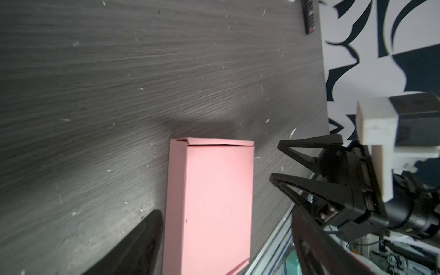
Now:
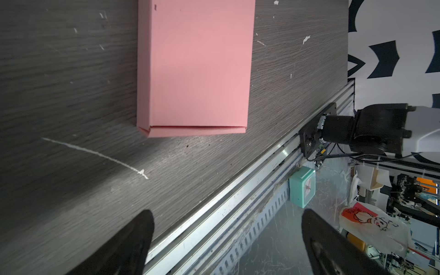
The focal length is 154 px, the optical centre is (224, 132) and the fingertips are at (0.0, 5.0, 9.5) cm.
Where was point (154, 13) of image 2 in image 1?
[185, 224]
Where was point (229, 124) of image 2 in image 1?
[237, 264]
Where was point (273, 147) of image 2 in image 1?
[270, 236]
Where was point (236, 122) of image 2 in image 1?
[241, 258]
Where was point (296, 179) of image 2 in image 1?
[292, 262]
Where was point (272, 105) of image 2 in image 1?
[267, 201]
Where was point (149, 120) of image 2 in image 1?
out of view
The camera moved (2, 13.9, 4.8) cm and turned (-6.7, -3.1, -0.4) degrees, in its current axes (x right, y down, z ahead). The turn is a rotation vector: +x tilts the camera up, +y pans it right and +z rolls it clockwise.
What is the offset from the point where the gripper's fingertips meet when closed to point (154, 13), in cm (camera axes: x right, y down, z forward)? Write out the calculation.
Match in image 1: (185, 224)
Lens distortion: small, but non-square pixels can throw off triangulation
Estimated depth ≈ 10.5 cm
Right of the camera ≈ -4.8 cm
Down from the camera ≈ -7.6 cm
Offset = (right, down, depth) - fingertips = (-4.8, -7.6, 10.5) - (0.0, 5.0, 9.5) = (-4.8, -12.6, 1.0) cm
If I closed now, would that point be between the fingertips? no
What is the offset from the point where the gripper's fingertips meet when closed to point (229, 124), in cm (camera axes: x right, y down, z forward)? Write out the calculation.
Match in image 1: (237, 264)
Lens distortion: small, but non-square pixels can throw off triangulation
Estimated depth ≈ 15.7 cm
Right of the camera = (x - centre x) × depth / focal length = (229 - 224) × 15.7 / 154 = 0.5 cm
Down from the camera = (y - centre y) × depth / focal length = (124 - 132) × 15.7 / 154 = -0.8 cm
Offset = (right, down, depth) - fingertips = (0.5, -0.8, 15.7) - (0.0, 5.0, 9.5) = (0.5, -5.8, 6.2) cm
If I closed now, would that point be between the fingertips? no
